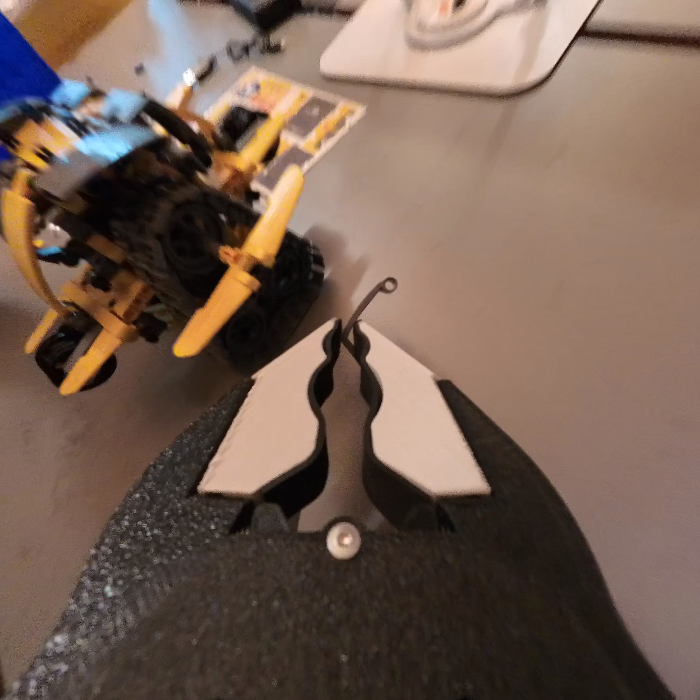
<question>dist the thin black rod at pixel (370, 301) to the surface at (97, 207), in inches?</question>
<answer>Approximately 5.8 in</answer>
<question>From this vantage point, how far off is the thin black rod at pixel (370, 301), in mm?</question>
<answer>Approximately 201 mm</answer>
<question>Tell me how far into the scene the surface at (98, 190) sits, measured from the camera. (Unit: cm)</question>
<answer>Approximately 12.3 cm</answer>
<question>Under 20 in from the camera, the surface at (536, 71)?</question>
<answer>Yes</answer>
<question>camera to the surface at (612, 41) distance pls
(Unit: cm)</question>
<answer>Approximately 22.0 cm</answer>
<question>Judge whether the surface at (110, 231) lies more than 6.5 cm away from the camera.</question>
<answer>Yes</answer>
